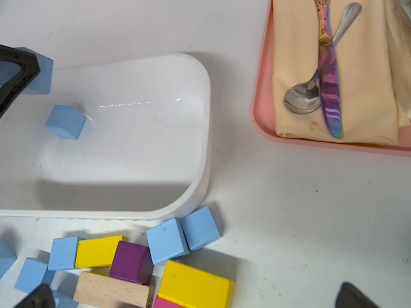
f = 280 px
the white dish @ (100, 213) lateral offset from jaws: left by 81 mm
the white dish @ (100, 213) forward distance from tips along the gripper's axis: 123 mm
